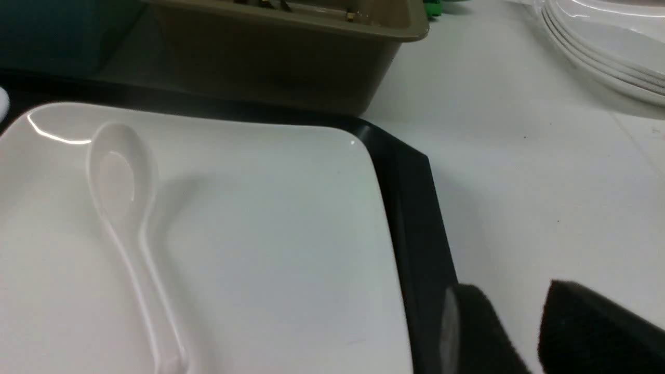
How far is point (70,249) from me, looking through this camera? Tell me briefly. 25.1 centimetres or so.
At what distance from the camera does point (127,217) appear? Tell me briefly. Depth: 27.3 centimetres.
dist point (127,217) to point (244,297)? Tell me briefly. 8.8 centimetres
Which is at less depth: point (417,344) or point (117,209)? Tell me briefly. The nearer one is point (417,344).
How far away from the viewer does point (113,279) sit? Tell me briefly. I'd say 24.2 centimetres.
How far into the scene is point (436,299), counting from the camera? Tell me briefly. It's 25.4 centimetres away.
